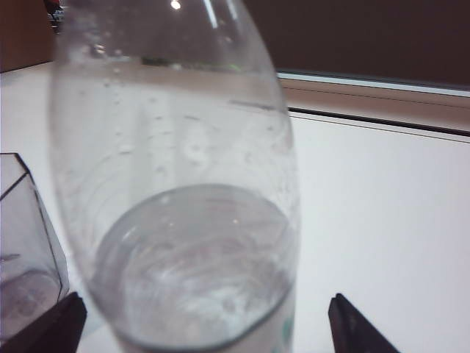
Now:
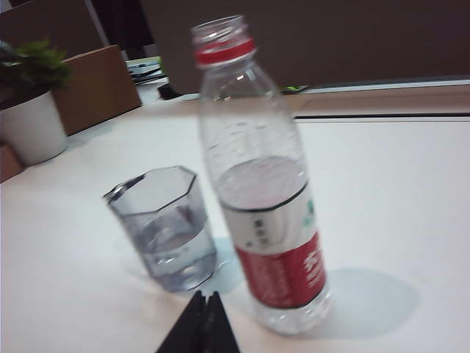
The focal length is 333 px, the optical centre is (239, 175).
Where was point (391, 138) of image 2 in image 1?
[328, 143]
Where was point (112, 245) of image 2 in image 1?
out of view
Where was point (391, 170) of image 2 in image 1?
[321, 183]
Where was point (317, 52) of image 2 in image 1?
[265, 29]
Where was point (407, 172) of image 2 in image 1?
[339, 188]
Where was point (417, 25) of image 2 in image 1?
[376, 16]
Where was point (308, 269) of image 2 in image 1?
out of view
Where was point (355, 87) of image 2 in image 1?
[302, 77]
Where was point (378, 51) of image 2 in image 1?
[331, 40]
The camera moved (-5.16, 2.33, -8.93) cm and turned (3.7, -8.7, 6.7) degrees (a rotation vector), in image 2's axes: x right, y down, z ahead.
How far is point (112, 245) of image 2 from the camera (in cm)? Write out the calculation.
In image 1: out of view, so can't triangulate
Depth ≈ 42.4 cm
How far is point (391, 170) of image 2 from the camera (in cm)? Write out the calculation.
In image 1: (321, 183)
Lens distortion: small
Corrected for the turn = (321, 183) rotated by (-3.7, 8.7, -6.7) degrees = (379, 192)
Shift in y = 192 - 170 = 22 px
Pixels from centre = 192 - 175 = 17 px
Depth = (focal length · move down - pixels from centre · move ahead) / shift = (333 · 2.33 - 17 · (-8.93)) / 22 = (775.89 - (-151.81)) / 22 = 927.7 / 22 = 42.2 cm
